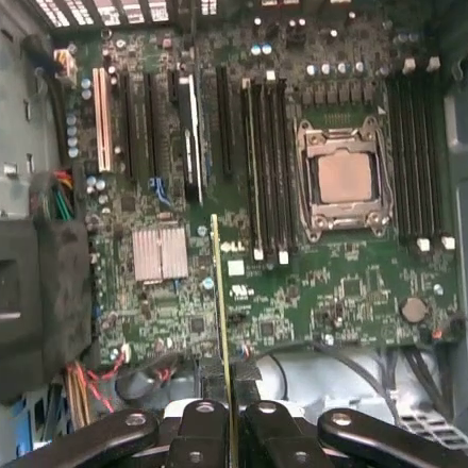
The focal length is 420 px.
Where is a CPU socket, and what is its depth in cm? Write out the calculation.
Location: (344, 180)
Edges: (341, 127), (348, 228)
Apparent size = √((348 − 341)² + (228 − 127)²) = 101 px
Actual size ≈ 8.5 cm
Distance = focal length × actual size / apparent size = 420 × 8.5 / 101 = 35.3 cm
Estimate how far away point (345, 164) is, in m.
0.35
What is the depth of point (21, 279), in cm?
23.4
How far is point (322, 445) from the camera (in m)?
0.10
